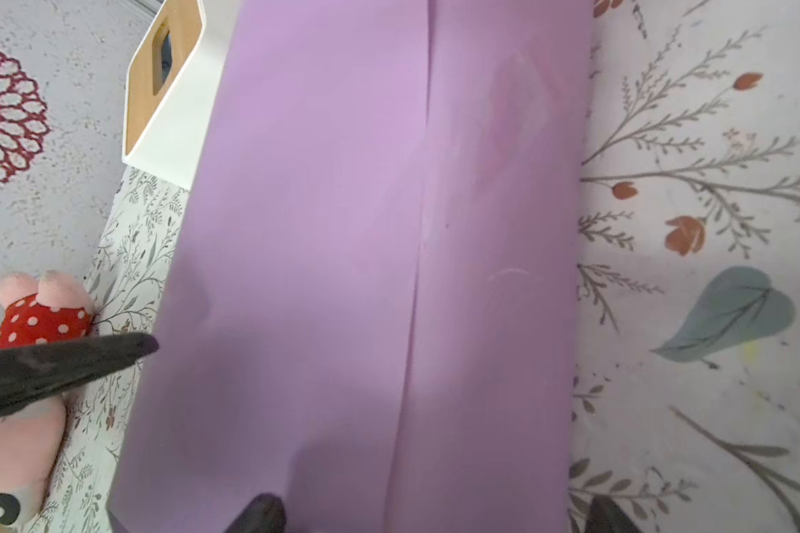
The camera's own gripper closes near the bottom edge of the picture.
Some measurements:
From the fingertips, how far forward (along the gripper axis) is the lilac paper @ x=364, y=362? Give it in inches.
0.4 inches
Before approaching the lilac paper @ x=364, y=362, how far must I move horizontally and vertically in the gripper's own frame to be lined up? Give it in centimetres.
left by 1.5 centimetres / up by 3.0 centimetres
